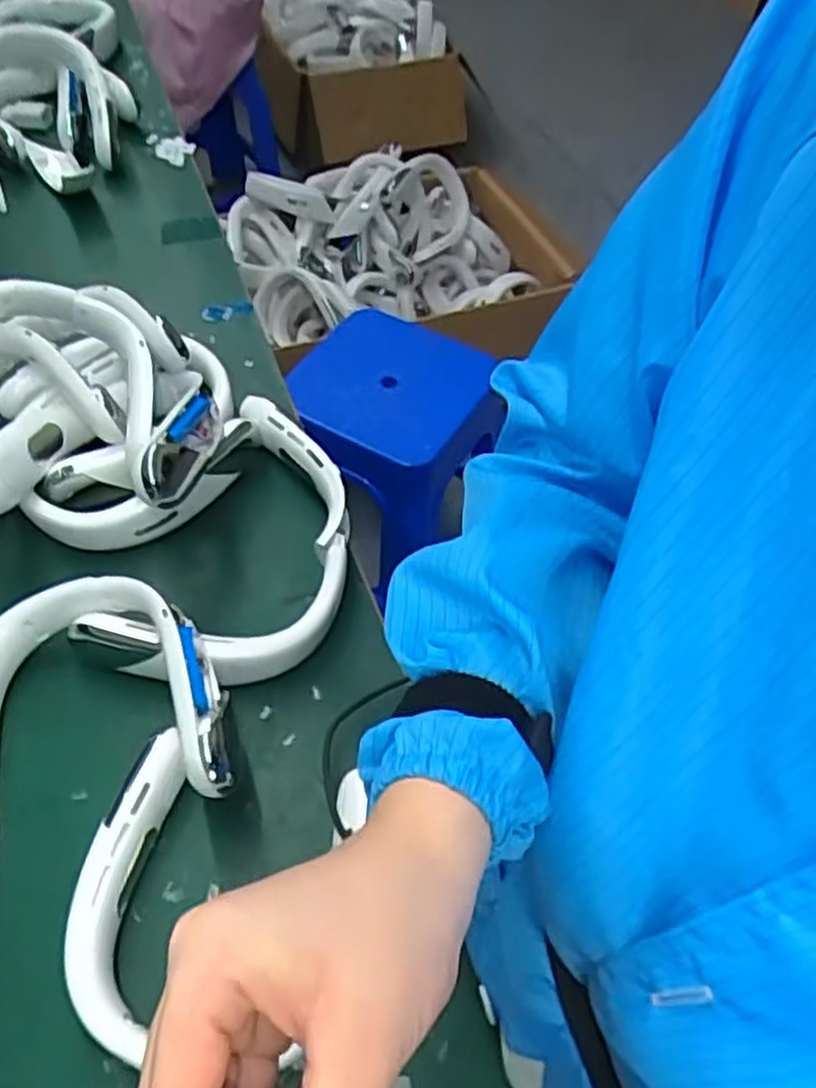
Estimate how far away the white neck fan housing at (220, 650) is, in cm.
69.3
